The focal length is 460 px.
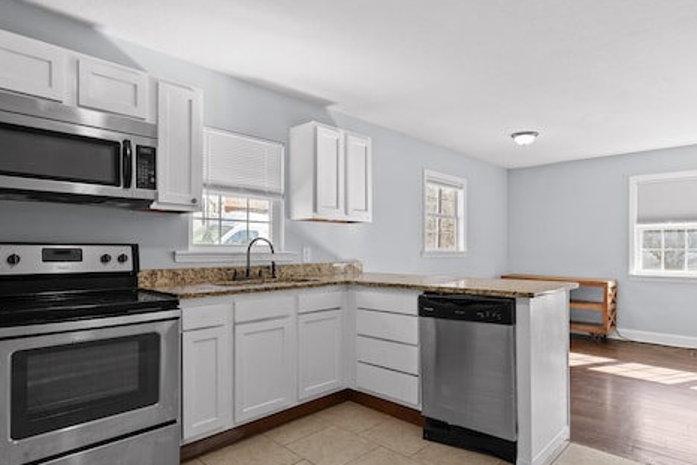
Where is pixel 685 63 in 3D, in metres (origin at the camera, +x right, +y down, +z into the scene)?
(2.38, -1.19, 3.17)

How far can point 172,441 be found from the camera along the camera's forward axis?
7.77 feet

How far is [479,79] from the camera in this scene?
3.59 metres

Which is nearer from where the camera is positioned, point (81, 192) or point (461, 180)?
point (81, 192)

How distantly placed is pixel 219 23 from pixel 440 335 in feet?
7.44

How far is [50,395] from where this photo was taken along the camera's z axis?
202 cm

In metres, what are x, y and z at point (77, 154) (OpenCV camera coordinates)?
(-1.39, -0.39, 2.44)

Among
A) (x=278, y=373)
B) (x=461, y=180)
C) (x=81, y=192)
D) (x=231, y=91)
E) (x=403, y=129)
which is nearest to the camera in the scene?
(x=81, y=192)

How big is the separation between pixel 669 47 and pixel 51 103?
3.64 metres

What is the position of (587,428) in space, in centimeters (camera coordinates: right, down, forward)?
(160, 131, 293)

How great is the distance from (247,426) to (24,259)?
1555mm

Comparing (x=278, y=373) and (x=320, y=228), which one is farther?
(x=320, y=228)

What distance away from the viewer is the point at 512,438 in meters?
2.42

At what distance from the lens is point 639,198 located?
585 centimetres

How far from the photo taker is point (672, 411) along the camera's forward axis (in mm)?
3190

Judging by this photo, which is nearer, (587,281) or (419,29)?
(419,29)

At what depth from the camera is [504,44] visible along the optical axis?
117 inches

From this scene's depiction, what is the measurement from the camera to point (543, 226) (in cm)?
667

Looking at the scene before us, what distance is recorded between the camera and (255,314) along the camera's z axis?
9.37 ft

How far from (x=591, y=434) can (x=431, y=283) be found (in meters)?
1.42

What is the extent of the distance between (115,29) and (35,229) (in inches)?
50.0

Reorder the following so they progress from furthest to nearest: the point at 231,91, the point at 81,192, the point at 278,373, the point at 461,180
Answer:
the point at 461,180, the point at 231,91, the point at 278,373, the point at 81,192

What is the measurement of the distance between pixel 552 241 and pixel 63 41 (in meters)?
6.12
